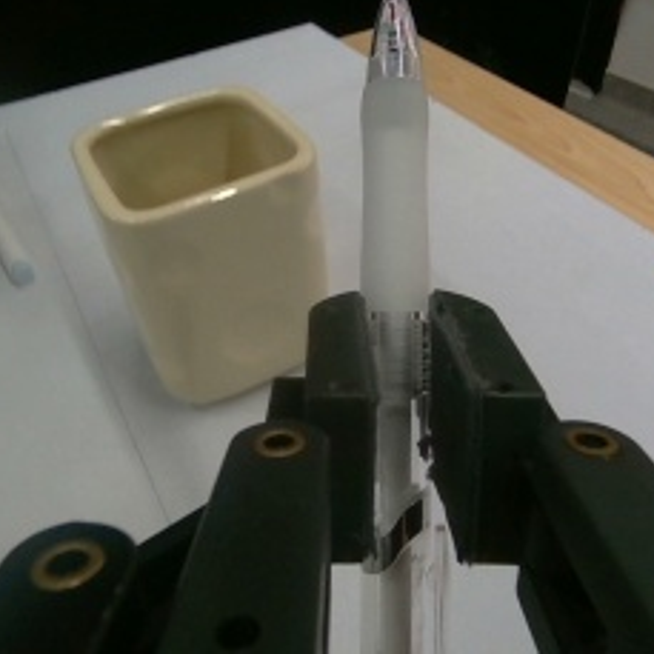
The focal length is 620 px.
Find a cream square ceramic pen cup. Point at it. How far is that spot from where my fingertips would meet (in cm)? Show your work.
Where the fingertips would meet: pixel (390, 346), depth ~ 11.2 cm
Cream square ceramic pen cup: pixel (198, 167), depth ~ 28.1 cm
Forward = object depth - fingertip depth = 28.1 - 11.2 = 16.9 cm
Right of the fingertips ~ -7.4 cm
Down from the fingertips ~ -7.1 cm
Straight-line distance = sqrt(forward**2 + right**2 + down**2) = sqrt(16.9**2 + (-7.4)**2 + (-7.1)**2) = 19.8 cm
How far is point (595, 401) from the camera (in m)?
0.27
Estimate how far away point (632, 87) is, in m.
1.71
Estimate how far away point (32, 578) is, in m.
0.05
